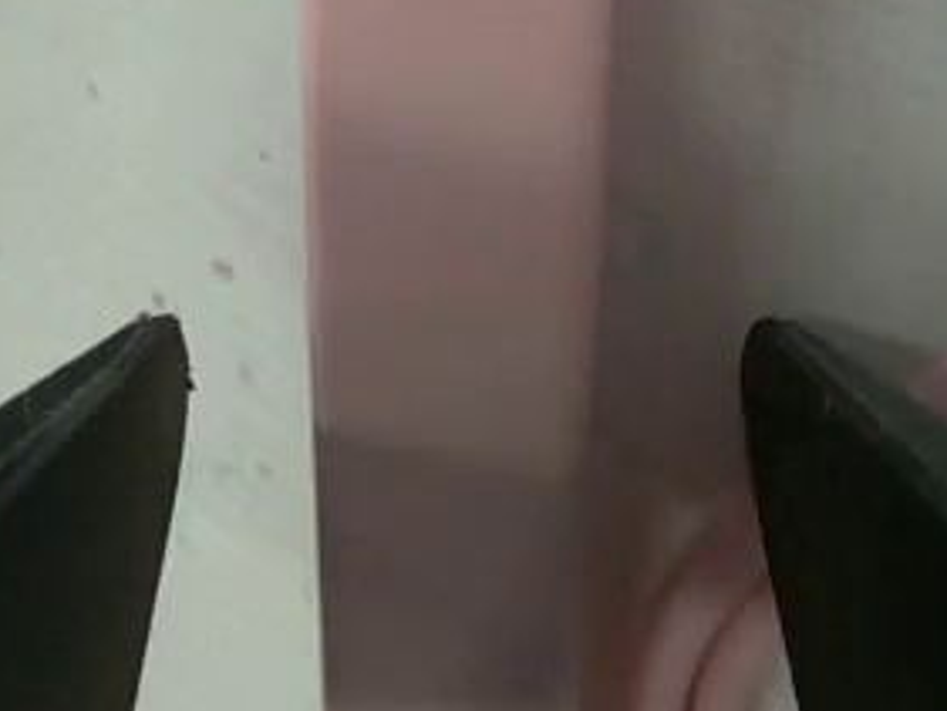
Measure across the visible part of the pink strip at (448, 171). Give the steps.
Actual size ~ 2.6 cm
Opposite edges: (308, 171), (601, 171)
Size in the image = 601 - 308 = 293 px
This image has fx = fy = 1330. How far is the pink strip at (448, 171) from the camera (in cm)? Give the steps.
Distance from the camera = focal length * actual size / size in the image = 1330 * 2.6 / 293 = 11.8 cm
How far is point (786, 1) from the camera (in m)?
0.14
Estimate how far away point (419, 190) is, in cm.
11.8
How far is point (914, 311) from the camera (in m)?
0.14
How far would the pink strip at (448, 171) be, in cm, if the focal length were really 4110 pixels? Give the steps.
Distance from the camera = focal length * actual size / size in the image = 4110 * 2.6 / 293 = 36.5 cm
